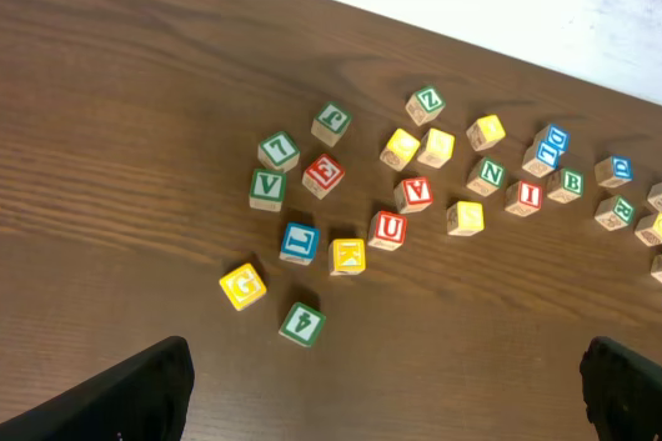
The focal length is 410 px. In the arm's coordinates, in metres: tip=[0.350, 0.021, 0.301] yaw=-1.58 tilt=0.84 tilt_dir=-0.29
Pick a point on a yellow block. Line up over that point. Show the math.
Yellow block: at (349, 247)
Where the gripper would land: (280, 358)
Offset right in the picture ≈ 0.053 m
Offset up in the picture ≈ 0.101 m
Picture right, in the arm's axes = (cos(yaw), sin(yaw)) = (cos(-1.58), sin(-1.58)) = (-0.009, -1.000)
Picture up, in the arm's axes = (-sin(yaw), cos(yaw)) = (1.000, -0.009)
Move = offset right × picture right + offset up × picture up = 0.053 × (-0.009, -1.000) + 0.101 × (1.000, -0.009) = (0.101, -0.054) m
New position = tip + move = (0.350, 0.021) + (0.101, -0.054) = (0.451, -0.033) m
Distance to move = √(0.101² + (-0.054)²) = 0.115 m
Lined up already (within 0.02 m)? 0.115 ≥ 0.02, so no
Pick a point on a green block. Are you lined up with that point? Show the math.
Green block: at (304, 321)
Where the gripper would land: (280, 358)
Offset right in the picture ≈ 0.016 m
Offset up in the picture ≈ 0.031 m
Picture right, in the arm's axes = (cos(yaw), sin(yaw)) = (cos(-1.58), sin(-1.58)) = (-0.009, -1.000)
Picture up, in the arm's axes = (-sin(yaw), cos(yaw)) = (1.000, -0.009)
Move = offset right × picture right + offset up × picture up = 0.016 × (-0.009, -1.000) + 0.031 × (1.000, -0.009) = (0.031, -0.016) m
New position = tip + move = (0.350, 0.021) + (0.031, -0.016) = (0.381, 0.005) m
Distance to move = √(0.031² + (-0.016)²) = 0.035 m
Lined up (within 0.02 m)? 0.035 ≥ 0.02, so no
